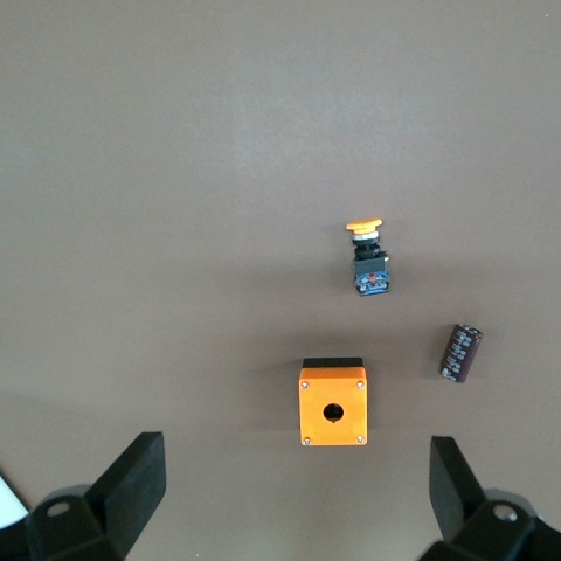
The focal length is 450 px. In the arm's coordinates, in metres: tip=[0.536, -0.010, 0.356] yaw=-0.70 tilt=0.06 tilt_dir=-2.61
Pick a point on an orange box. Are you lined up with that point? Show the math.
Orange box: pixel (332, 386)
Going straight down, the gripper lands at: (324, 281)
Error right in the picture ≈ 0.008 m
Error up in the picture ≈ -0.103 m
Picture right, in the arm's axes = (cos(yaw), sin(yaw)) = (cos(-0.70), sin(-0.70)) = (0.765, -0.644)
Picture up, in the arm's axes = (-sin(yaw), cos(yaw)) = (0.644, 0.765)
Move = error right × picture right + error up × picture up = 0.008 × (0.765, -0.644) + (-0.103) × (0.644, 0.765) = (-0.060, -0.084) m
New position = tip + move = (0.536, -0.010) + (-0.060, -0.084) = (0.476, -0.094) m
Length of the move = √((-0.060)² + (-0.084)²) = 0.103 m
Lined up (within 0.02 m)? 0.103 ≥ 0.02, so no
